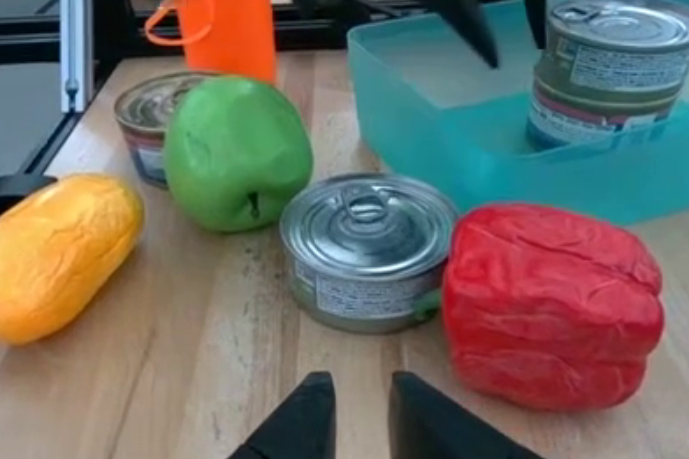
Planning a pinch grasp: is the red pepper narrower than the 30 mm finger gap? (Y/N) N.
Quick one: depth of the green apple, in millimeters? 275
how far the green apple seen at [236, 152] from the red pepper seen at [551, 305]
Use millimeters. 161
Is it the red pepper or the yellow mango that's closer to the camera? red pepper
